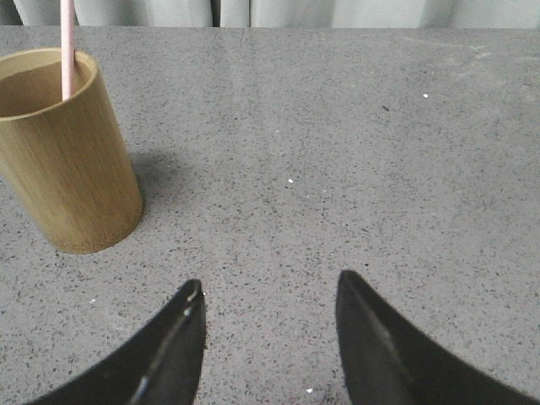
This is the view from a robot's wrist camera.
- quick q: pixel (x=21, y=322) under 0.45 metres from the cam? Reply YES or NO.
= YES
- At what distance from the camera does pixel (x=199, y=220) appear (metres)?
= 0.344
